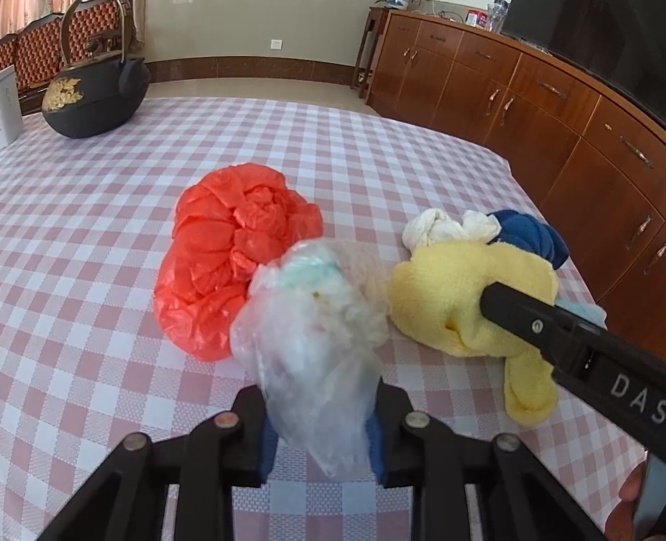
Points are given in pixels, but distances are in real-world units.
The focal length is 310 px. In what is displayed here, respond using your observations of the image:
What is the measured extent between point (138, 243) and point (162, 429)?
11.9cm

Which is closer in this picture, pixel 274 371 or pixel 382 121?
pixel 274 371

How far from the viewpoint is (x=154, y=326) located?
0.134 m

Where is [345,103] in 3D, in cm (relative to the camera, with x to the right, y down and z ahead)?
(10.0, -118.3, 194.3)

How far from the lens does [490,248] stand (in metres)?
0.143

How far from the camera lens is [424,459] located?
6.1 cm

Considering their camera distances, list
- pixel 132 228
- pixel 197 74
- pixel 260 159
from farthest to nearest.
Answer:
pixel 197 74
pixel 260 159
pixel 132 228

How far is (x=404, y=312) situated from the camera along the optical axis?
14.9 cm

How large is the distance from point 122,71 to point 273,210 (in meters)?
0.294

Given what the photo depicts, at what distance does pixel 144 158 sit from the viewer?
23.6 cm

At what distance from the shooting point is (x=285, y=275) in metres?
0.102

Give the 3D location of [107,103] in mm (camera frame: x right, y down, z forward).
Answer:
(-244, -189, 230)

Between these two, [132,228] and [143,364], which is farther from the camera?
[132,228]

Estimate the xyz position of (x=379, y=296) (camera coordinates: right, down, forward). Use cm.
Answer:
(1.8, 1.0, 11.9)

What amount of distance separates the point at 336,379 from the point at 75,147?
0.376 meters

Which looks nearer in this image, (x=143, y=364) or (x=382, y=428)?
(x=382, y=428)

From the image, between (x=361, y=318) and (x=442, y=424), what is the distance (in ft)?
0.146

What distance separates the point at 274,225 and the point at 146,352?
87mm

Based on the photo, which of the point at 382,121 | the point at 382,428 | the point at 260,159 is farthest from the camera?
the point at 382,121

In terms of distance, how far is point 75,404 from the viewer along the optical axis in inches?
3.70

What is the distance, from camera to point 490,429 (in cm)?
13.0

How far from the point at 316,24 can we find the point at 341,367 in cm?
266.3

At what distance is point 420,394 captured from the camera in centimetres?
13.9
